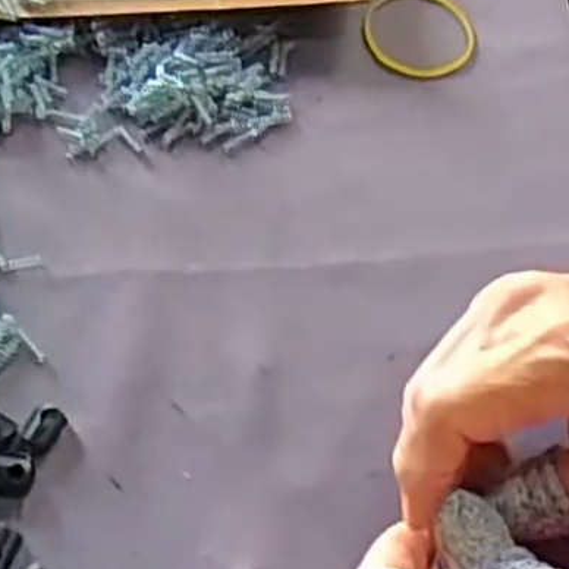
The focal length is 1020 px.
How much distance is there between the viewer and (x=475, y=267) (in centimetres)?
37.9

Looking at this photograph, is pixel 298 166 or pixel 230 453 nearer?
pixel 230 453

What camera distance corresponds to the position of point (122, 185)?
0.401m

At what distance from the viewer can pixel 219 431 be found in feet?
1.153

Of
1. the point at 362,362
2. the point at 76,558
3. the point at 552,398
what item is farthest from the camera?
the point at 362,362

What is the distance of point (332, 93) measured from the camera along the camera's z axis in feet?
1.366

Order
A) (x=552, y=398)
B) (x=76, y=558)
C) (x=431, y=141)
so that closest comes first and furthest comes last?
(x=552, y=398), (x=76, y=558), (x=431, y=141)

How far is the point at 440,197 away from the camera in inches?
15.44

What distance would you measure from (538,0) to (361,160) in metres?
0.112

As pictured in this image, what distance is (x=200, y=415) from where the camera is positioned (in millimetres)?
354

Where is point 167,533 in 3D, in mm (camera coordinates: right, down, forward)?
(-38, 80, 336)

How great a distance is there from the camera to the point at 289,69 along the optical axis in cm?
42.5

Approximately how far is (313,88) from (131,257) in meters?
0.104

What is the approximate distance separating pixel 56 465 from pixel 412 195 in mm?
164

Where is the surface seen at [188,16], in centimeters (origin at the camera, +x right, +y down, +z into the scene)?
(-4.1, -11.4, 43.0)

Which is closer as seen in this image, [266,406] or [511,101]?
[266,406]

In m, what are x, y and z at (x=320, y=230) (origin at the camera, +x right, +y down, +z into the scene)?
(0.013, -0.020, 0.386)

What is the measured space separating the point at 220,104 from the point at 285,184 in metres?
0.045

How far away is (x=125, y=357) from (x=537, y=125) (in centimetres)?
18.5

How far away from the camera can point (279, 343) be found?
1.202 ft

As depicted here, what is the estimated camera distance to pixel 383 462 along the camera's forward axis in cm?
34.7

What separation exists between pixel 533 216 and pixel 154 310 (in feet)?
0.475

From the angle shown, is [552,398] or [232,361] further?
[232,361]
